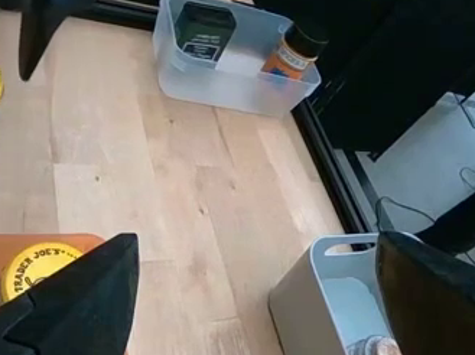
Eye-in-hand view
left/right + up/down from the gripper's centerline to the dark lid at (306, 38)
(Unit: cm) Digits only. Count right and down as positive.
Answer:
(+8.9, -1.2)
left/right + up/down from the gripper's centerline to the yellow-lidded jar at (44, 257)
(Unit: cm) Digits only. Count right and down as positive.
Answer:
(-9.8, +7.0)
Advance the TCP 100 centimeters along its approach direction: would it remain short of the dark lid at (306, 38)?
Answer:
No.
